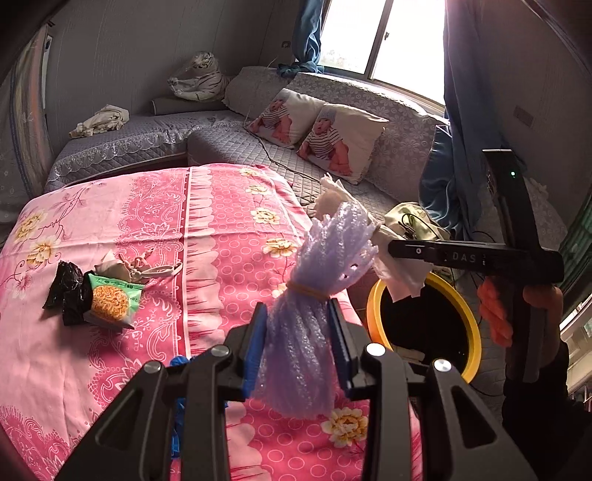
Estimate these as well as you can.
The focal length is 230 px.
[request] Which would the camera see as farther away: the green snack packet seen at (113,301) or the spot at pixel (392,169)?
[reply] The more distant is the spot at pixel (392,169).
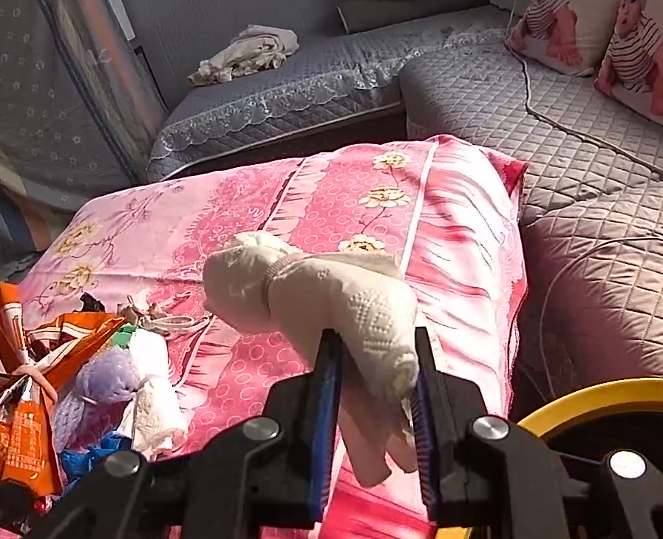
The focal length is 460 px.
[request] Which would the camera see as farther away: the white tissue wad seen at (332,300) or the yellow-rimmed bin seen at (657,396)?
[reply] The more distant is the yellow-rimmed bin.
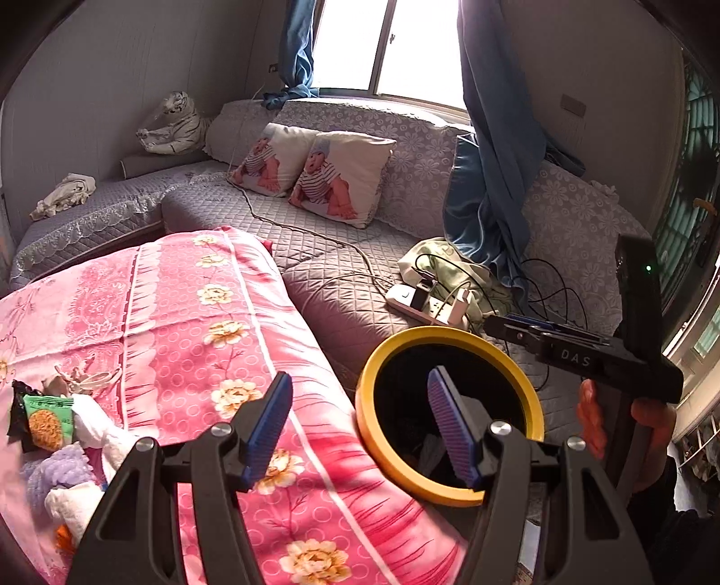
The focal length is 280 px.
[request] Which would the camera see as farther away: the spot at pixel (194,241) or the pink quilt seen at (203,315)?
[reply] The more distant is the spot at pixel (194,241).
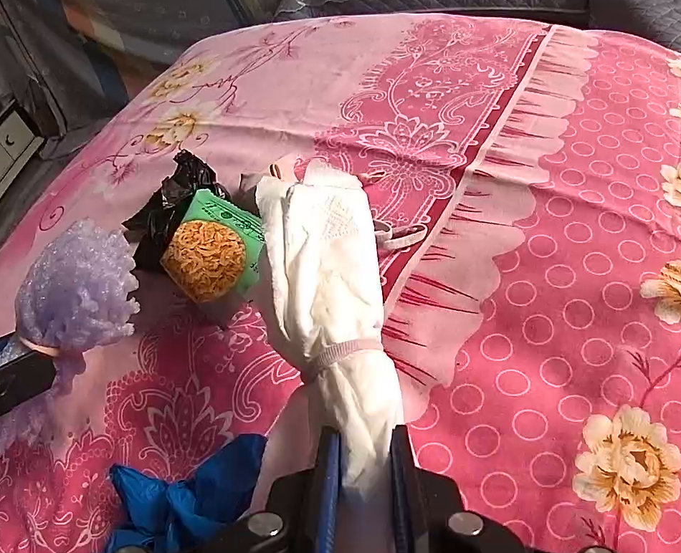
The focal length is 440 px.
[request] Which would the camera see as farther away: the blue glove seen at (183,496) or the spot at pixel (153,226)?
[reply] The more distant is the spot at pixel (153,226).
